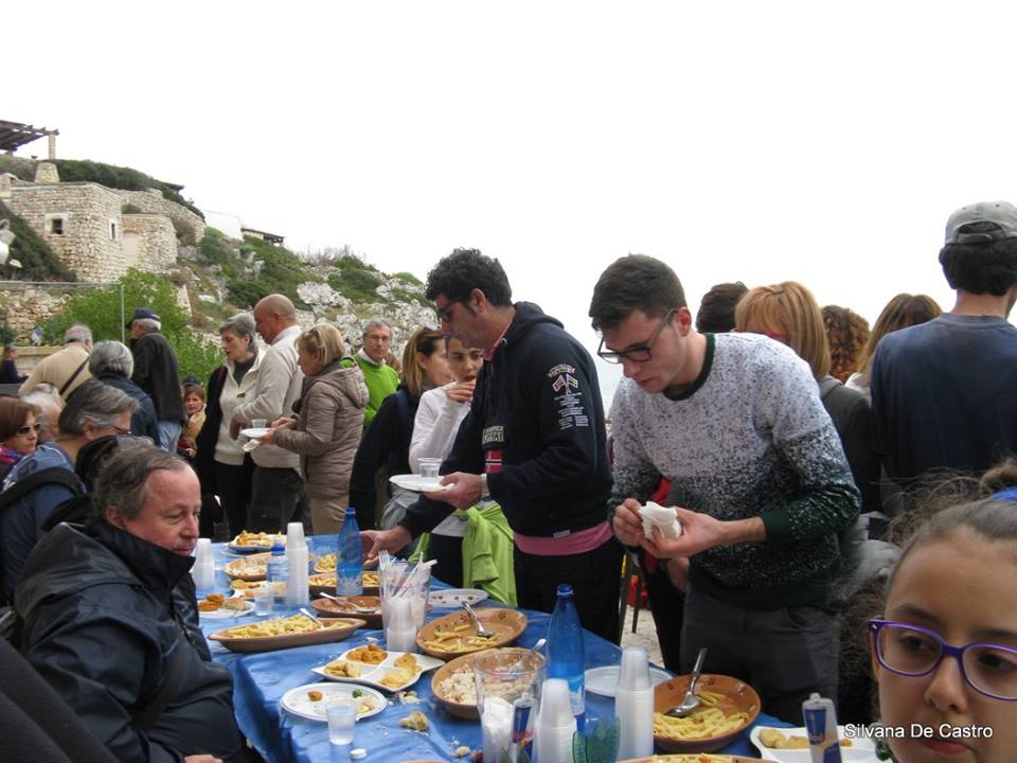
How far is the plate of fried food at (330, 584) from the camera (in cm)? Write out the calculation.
Opposite edges: (308, 584), (379, 582)
Actual size ≈ 30.4 cm
Apparent size = √((379 - 308)² + (584 - 582)²) = 71 px
Focal length ≈ 780 px
Distance = focal length · actual size / apparent size = 780 · 30.4 / 71 = 334.0 cm
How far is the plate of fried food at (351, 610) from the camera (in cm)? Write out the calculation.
Opposite edges: (312, 607), (381, 607)
Actual size ≈ 26.5 cm
Apparent size = 381 - 312 = 69 px
Distance = focal length · actual size / apparent size = 780 · 26.5 / 69 = 299.6 cm
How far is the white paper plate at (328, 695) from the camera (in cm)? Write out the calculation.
Opposite edges: (279, 701), (387, 701)
Actual size ≈ 29.8 cm
Apparent size = 387 - 279 = 108 px
Distance = focal length · actual size / apparent size = 780 · 29.8 / 108 = 215.2 cm
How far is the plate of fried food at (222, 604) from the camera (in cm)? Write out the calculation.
Opposite edges: (197, 605), (253, 605)
Actual size ≈ 22.9 cm
Apparent size = 253 - 197 = 56 px
Distance = focal length · actual size / apparent size = 780 · 22.9 / 56 = 319.0 cm
